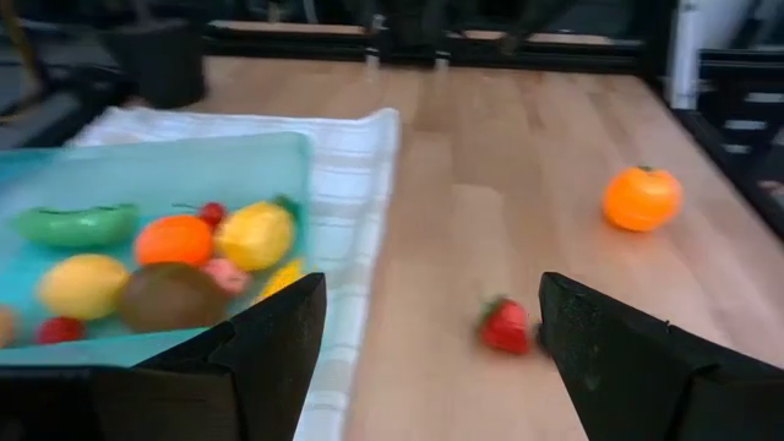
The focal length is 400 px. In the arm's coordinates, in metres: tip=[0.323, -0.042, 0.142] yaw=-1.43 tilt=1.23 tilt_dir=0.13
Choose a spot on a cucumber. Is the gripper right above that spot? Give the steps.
Cucumber: pixel (69, 227)
Going straight down, the gripper lands: below the image
Offset right in the image ≈ -0.257 m
Offset up in the image ≈ 0.157 m
Image right, in the arm's axes = (cos(yaw), sin(yaw)) = (cos(-1.43), sin(-1.43)) = (0.140, -0.990)
Image up, in the arm's axes = (-sin(yaw), cos(yaw)) = (0.990, 0.140)
Move = offset right · image right + offset up · image up = -0.257 · (0.140, -0.990) + 0.157 · (0.990, 0.140) = (0.119, 0.276) m
New position = tip + move = (0.323, -0.042) + (0.119, 0.276) = (0.442, 0.234) m
Length of the move = √(0.119² + 0.276²) = 0.301 m
Lined up (within 0.02 m)? 0.301 ≥ 0.02, so no
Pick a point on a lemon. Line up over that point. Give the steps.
Lemon: pixel (255, 233)
Going straight down, the gripper lands: below the image
Offset right in the image ≈ -0.105 m
Offset up in the image ≈ 0.135 m
Image right, in the arm's axes = (cos(yaw), sin(yaw)) = (cos(-1.43), sin(-1.43)) = (0.140, -0.990)
Image up, in the arm's axes = (-sin(yaw), cos(yaw)) = (0.990, 0.140)
Move = offset right · image right + offset up · image up = -0.105 · (0.140, -0.990) + 0.135 · (0.990, 0.140) = (0.119, 0.123) m
New position = tip + move = (0.323, -0.042) + (0.119, 0.123) = (0.442, 0.081) m
Length of the move = √(0.119² + 0.123²) = 0.171 m
Lined up already (within 0.02 m)? 0.171 ≥ 0.02, so no
